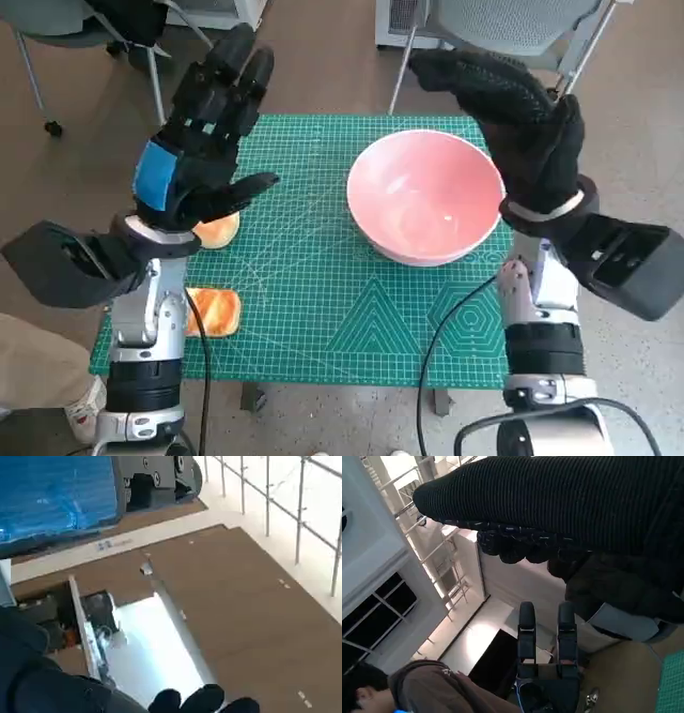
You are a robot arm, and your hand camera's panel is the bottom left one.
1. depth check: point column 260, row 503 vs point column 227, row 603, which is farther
Point column 260, row 503.
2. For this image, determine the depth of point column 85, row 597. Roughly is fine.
~11 feet.
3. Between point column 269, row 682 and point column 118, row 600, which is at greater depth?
Point column 118, row 600.
